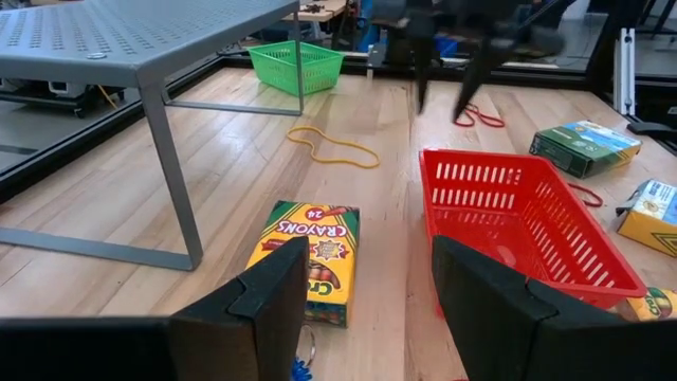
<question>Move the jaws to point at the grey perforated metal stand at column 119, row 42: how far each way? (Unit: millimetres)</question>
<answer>Shift it 153mm left and 72mm up.</answer>
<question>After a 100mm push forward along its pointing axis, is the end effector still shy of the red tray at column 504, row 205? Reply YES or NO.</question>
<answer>YES</answer>
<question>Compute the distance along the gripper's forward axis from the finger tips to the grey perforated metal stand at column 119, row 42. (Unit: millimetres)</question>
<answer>Close to 140mm.</answer>
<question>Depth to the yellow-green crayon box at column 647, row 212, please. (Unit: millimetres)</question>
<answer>The yellow-green crayon box at column 647, row 212 sits about 289mm away.</answer>
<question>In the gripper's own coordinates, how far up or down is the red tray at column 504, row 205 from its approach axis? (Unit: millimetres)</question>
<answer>It's 66mm down.</answer>
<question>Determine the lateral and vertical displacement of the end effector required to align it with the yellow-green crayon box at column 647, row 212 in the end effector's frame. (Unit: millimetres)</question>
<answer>Shift 251mm right and 58mm down.</answer>
